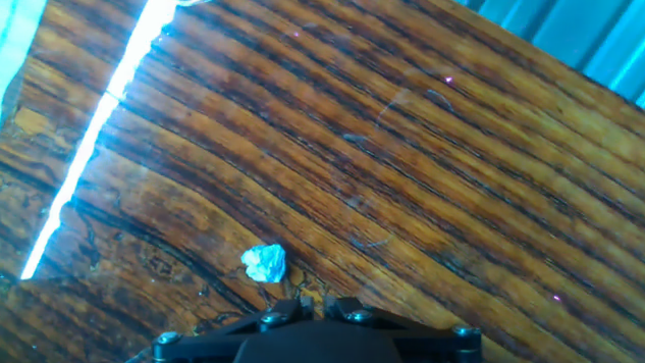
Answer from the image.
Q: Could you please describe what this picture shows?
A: A small, crumpled, whitish-blue wad lies on a brown wooden surface just beyond a dark gripper, with a bright streak of light on the left and a blue ridged surface in the top right corner.
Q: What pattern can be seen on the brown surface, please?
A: Dark, streaky wood grain
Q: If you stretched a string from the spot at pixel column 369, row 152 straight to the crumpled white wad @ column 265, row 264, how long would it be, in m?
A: about 0.113 meters
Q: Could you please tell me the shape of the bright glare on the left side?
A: A long, thin diagonal streak
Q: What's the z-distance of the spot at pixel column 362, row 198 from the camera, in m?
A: about 0.322 meters
